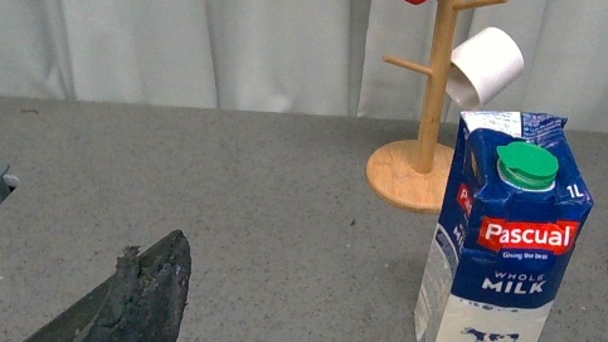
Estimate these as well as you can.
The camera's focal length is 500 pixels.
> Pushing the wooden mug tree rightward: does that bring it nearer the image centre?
No
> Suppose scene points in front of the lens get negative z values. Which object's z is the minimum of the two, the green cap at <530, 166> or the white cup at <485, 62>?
The white cup
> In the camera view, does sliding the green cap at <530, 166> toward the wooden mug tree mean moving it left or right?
Left
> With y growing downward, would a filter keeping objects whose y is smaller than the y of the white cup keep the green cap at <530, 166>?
No
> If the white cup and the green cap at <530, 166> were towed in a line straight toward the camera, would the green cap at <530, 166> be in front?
Yes
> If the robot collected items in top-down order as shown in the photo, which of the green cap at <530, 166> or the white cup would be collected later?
The green cap
